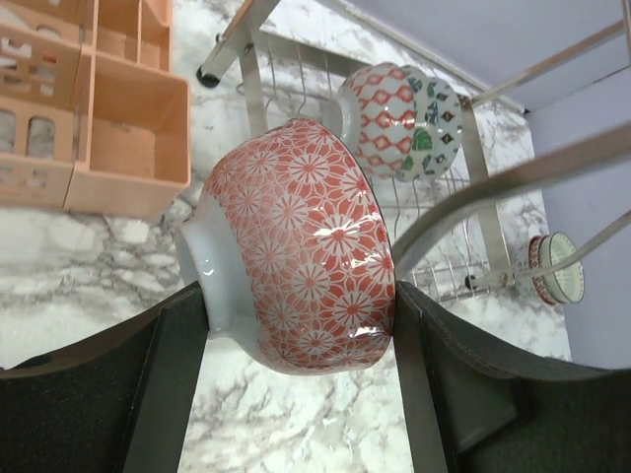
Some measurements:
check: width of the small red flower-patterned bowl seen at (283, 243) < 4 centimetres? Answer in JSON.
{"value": false}

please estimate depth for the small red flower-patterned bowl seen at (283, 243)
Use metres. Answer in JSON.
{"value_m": 0.12}

